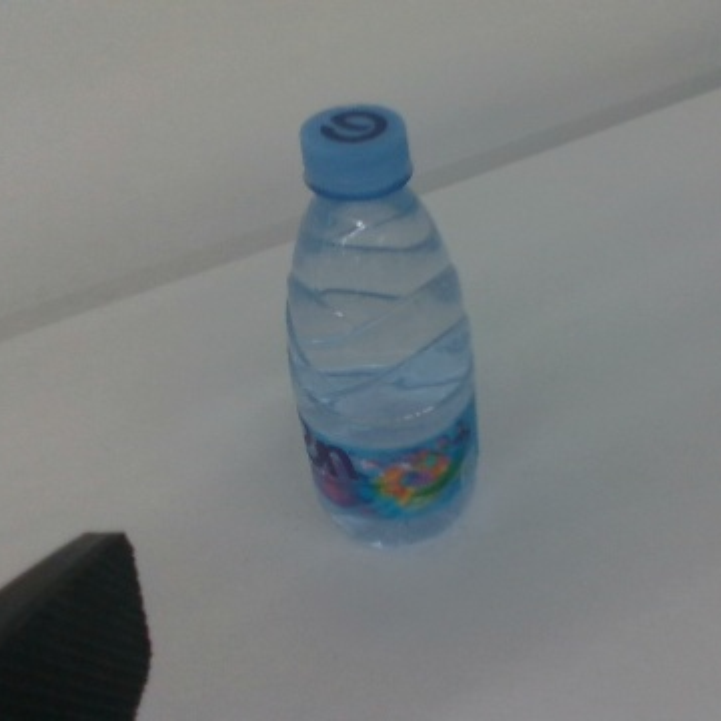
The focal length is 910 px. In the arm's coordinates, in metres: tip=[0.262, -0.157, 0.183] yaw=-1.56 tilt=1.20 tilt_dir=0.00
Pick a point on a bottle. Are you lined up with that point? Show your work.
Bottle: pixel (381, 339)
Where the gripper would land if lowered vertically: below the image
Error right in the image ≈ -0.027 m
Error up in the image ≈ 0.155 m
Image right, in the arm's axes = (cos(yaw), sin(yaw)) = (cos(-1.56), sin(-1.56)) = (0.011, -1.000)
Image up, in the arm's axes = (-sin(yaw), cos(yaw)) = (1.000, 0.011)
Move = error right · image right + error up · image up = -0.027 · (0.011, -1.000) + 0.155 · (1.000, 0.011) = (0.155, 0.029) m
Target = tip + move = (0.262, -0.157) + (0.155, 0.029) = (0.417, -0.128) m
Length of the move = √(0.155² + 0.029²) = 0.158 m
Lined up (within 0.02 m)? 0.158 ≥ 0.02, so no
